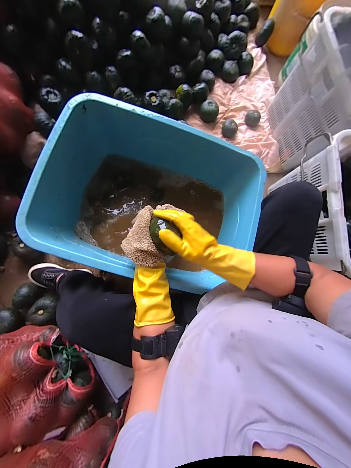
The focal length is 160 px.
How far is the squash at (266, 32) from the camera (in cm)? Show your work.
Edges: (273, 19), (256, 45)
True size ≈ 16.5 cm
Apparent size = √((273 - 256)² + (45 - 19)²) = 31 px
Depth = focal length · true size / apparent size = 160 · 16.5 / 31 = 85.2 cm
